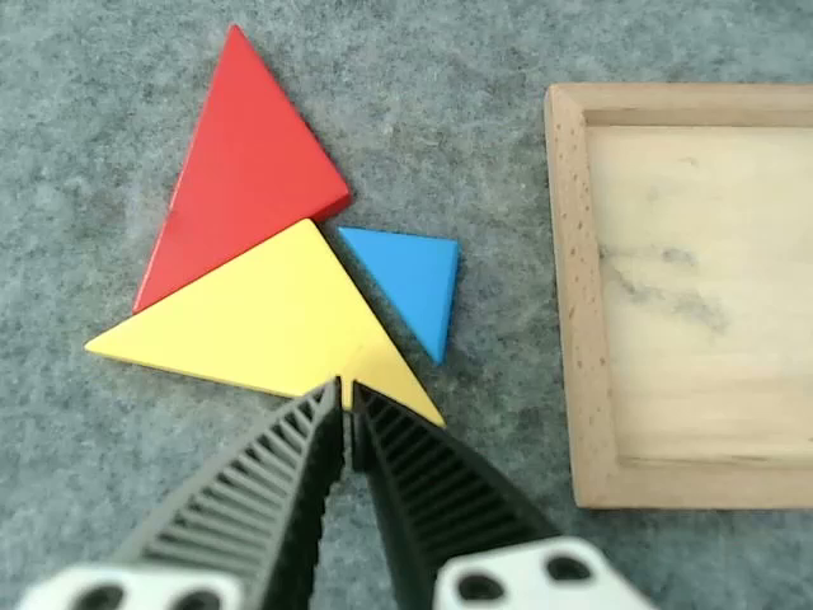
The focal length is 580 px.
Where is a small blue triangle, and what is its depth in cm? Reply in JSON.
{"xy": [413, 272], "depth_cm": 14.6}
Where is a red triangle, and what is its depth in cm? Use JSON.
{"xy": [243, 167], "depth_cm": 15.5}
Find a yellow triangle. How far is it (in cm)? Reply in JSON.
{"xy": [261, 319], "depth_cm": 14.4}
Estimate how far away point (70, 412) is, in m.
0.140
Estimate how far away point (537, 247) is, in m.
0.152
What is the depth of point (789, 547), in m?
0.133
